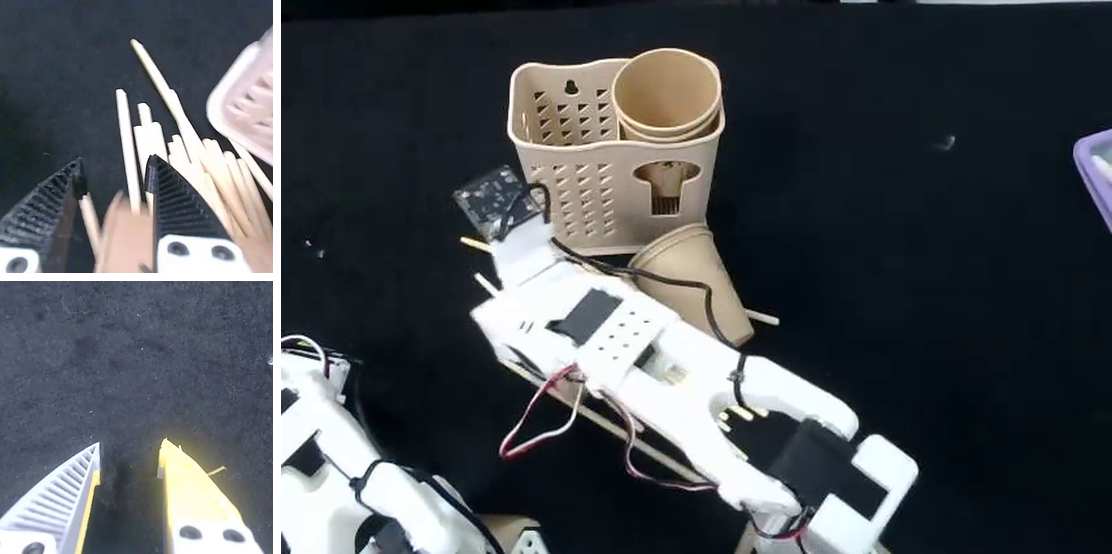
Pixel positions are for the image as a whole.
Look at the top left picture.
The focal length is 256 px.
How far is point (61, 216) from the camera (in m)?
0.096
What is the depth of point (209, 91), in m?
0.186
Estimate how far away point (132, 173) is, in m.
0.181
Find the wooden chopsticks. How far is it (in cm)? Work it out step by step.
Pixel: (152, 137)
Edge pixels: (135, 143), (163, 137)
Size in pixels = √((163 - 135)² + (143 - 137)²) = 29 px
Actual size ≈ 2.0 cm
Depth = focal length × actual size / size in pixels = 256 × 2.0 / 29 = 17.7 cm
